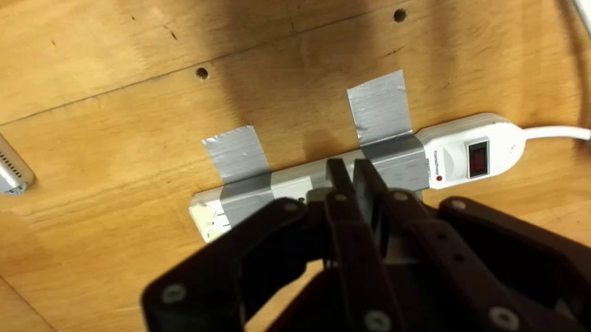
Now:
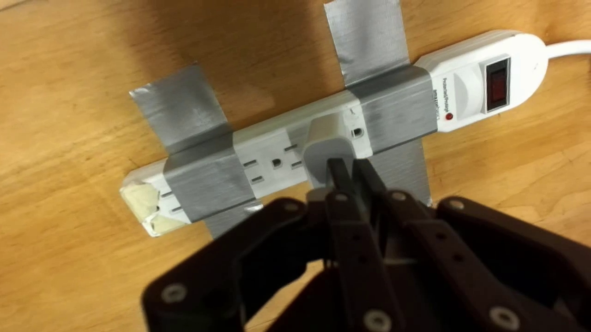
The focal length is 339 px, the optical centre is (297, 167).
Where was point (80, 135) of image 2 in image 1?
[165, 166]
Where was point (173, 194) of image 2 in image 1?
[225, 215]
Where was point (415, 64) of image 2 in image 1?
[416, 135]
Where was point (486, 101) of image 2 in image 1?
[469, 170]
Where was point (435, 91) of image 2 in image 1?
[427, 159]
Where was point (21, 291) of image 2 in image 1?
[110, 268]
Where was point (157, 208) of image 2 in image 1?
[212, 223]
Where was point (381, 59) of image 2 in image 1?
[389, 128]
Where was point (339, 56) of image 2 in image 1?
[356, 125]
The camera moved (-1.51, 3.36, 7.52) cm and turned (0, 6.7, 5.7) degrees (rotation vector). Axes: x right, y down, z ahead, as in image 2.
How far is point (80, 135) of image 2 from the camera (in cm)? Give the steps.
In image 1: (165, 166)
Lens distortion: small
Corrected for the turn = (165, 166) rotated by (0, -6.7, -5.7) degrees = (118, 182)
Shift in y = 182 - 135 = 47 px
Pixels from centre = 182 - 167 = 15 px
Depth = (focal length * move down - pixels from centre * move ahead) / shift = (339 * 3.36 - 15 * 7.52) / 47 = (1139.04 - 112.8) / 47 = 1026.24 / 47 = 21.8 cm
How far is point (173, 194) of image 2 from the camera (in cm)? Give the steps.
In image 1: (225, 215)
Lens distortion: small
Corrected for the turn = (225, 215) rotated by (0, -6.7, -5.7) degrees = (188, 226)
Shift in y = 226 - 194 = 32 px
Pixels from centre = 226 - 167 = 59 px
Depth = (focal length * move down - pixels from centre * move ahead) / shift = (339 * 3.36 - 59 * 7.52) / 32 = (1139.04 - 443.68) / 32 = 695.36 / 32 = 21.7 cm
